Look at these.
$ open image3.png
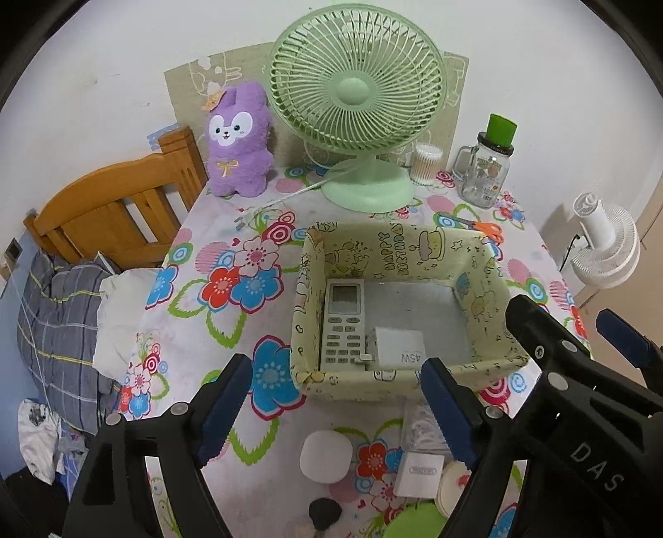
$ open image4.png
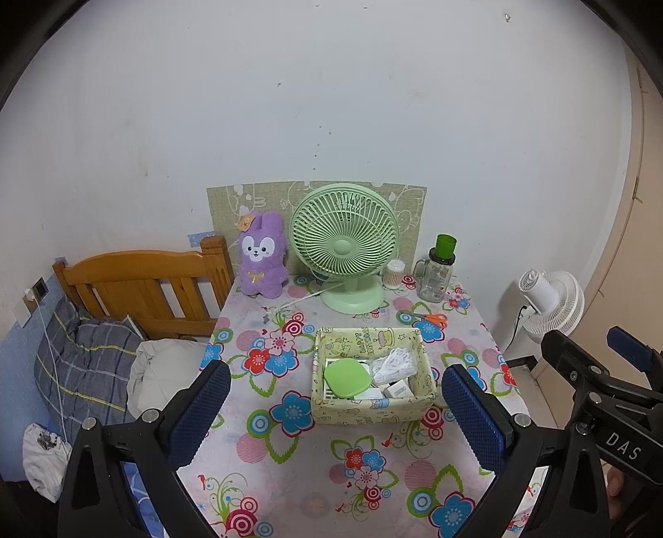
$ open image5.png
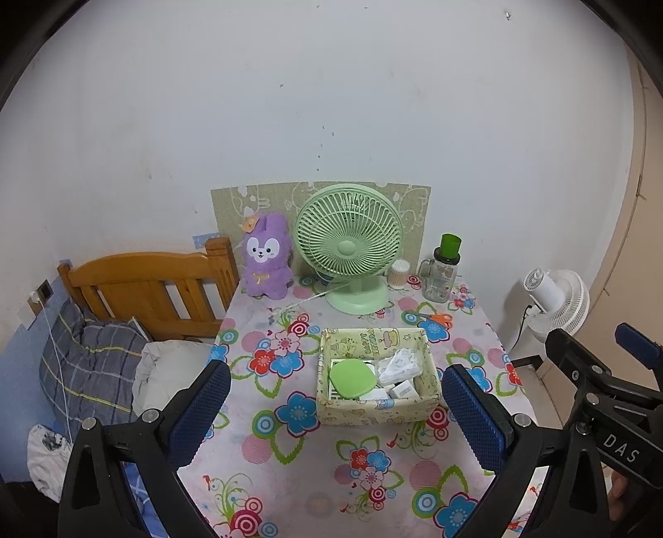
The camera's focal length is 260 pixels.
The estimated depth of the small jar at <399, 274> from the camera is 685mm.
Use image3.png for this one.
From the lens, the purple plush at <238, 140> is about 361mm away.
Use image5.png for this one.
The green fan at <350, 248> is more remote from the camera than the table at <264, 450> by 114mm.
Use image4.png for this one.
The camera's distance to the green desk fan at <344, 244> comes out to 470mm.
